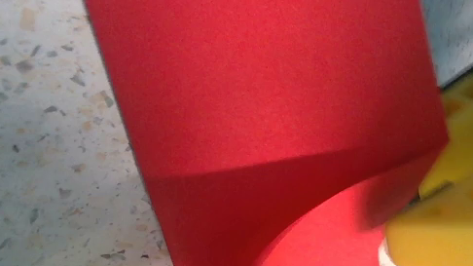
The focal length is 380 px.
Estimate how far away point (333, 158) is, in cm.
11.6
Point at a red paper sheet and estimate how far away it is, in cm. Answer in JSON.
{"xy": [267, 56], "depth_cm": 10.7}
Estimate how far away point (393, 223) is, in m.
0.109
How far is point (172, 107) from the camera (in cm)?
10.6
